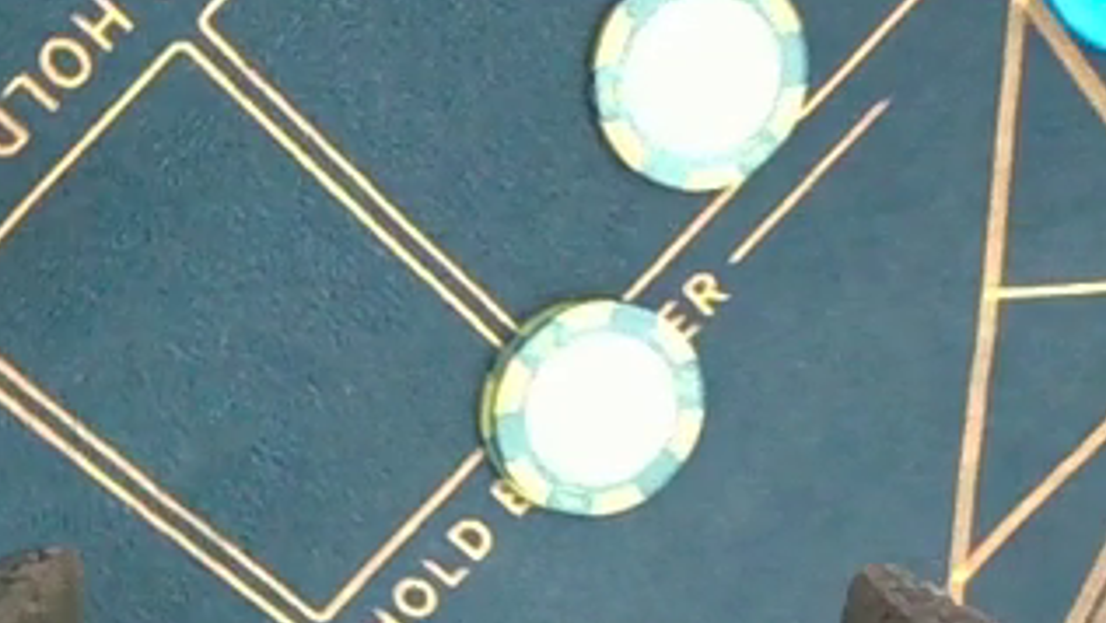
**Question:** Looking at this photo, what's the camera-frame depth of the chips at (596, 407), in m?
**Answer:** ~0.273 m

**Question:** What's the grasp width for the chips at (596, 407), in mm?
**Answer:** ~42 mm

